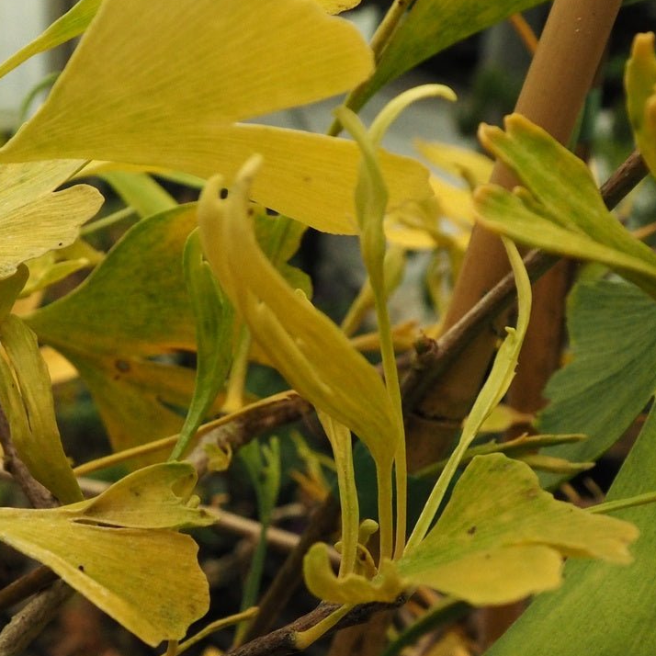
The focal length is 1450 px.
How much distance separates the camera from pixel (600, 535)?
The range from the camera to pixel (600, 535) is 18.8 cm.

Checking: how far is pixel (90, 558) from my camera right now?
Relative to the camera, pixel (90, 558) sits at a depth of 21.9 cm.

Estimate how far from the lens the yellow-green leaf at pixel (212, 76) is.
From where the picture was taken, the yellow-green leaf at pixel (212, 76) is about 20.9 cm away.

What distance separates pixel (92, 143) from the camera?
Pixel (92, 143) sits 22.2 cm from the camera.

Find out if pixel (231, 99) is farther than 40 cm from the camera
no

